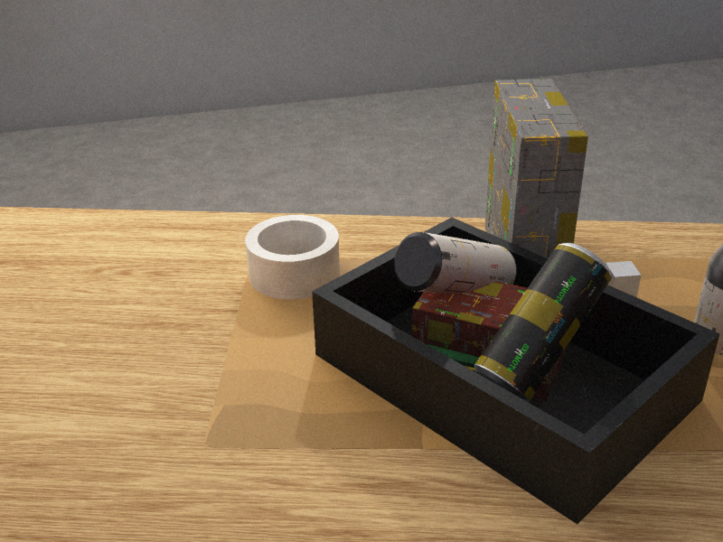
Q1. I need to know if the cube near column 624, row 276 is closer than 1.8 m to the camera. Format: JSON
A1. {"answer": true}

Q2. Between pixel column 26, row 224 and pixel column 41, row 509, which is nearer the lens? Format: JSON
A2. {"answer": "pixel column 41, row 509"}

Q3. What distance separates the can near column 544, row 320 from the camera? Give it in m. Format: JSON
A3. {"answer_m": 0.682}

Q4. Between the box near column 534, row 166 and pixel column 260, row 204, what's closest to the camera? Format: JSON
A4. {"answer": "box near column 534, row 166"}

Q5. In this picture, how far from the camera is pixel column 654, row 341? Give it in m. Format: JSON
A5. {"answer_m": 0.758}

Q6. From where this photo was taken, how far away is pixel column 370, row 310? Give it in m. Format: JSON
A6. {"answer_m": 0.841}

